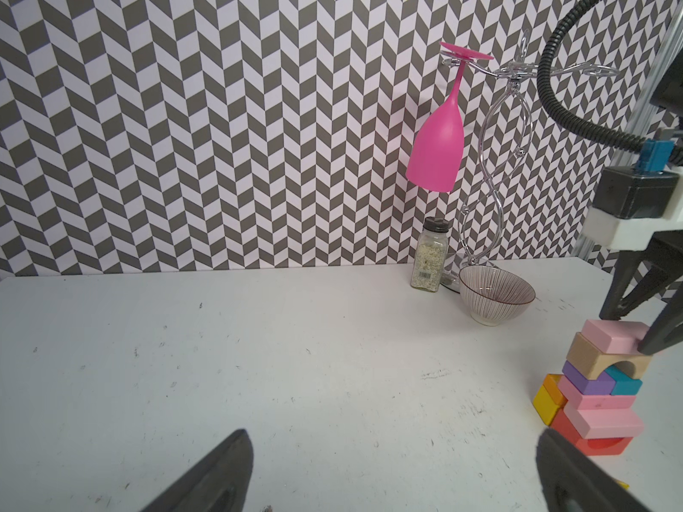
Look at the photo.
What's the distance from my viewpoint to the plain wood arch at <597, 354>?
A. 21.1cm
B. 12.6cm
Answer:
A
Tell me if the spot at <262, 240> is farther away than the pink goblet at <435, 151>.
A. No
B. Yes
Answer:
B
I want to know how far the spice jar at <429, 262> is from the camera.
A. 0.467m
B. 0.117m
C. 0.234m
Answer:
A
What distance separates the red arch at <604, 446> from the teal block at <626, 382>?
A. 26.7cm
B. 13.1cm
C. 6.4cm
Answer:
C
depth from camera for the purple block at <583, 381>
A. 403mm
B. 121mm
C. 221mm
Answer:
C
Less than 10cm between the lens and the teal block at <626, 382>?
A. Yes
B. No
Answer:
B
